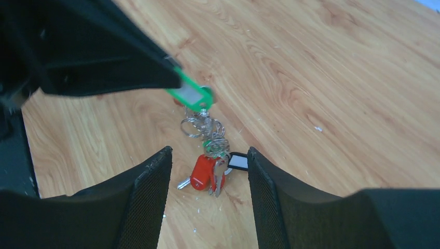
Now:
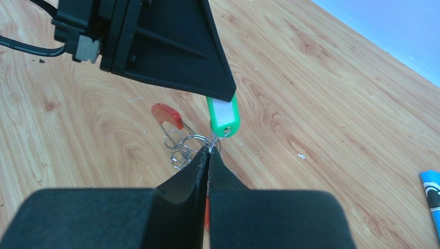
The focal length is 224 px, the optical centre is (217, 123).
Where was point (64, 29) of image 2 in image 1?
moved
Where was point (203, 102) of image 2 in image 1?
[224, 82]
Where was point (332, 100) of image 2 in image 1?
[357, 71]
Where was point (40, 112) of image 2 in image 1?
[94, 101]
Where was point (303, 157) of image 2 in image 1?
[320, 130]
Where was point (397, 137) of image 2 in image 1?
[433, 106]
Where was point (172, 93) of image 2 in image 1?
[196, 77]
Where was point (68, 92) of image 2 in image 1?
hidden
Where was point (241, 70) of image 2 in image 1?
[261, 50]
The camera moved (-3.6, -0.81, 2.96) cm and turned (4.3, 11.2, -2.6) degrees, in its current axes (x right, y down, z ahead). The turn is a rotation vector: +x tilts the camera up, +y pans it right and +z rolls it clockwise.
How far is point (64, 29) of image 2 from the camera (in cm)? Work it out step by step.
Same point in image 1: it moved, so can't triangulate
Depth by eye ~ 8.2 cm
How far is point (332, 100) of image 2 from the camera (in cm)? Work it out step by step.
Same point in image 1: (357, 71)
Lens distortion: small
With the camera's turn undone = (357, 71) rotated by (-4.3, -11.2, 2.6) degrees = (302, 97)
Disparity in x = 302 - 332 = -30 px
Pixels from centre = 302 - 217 = 85 px
Depth = (focal length * move right - pixels from centre * move ahead) / disparity = (224 * (-3.6) - 85 * 2.96) / (-30) = (-806.4 - 251.6) / (-30) = -1058 / (-30) = 35.3 cm
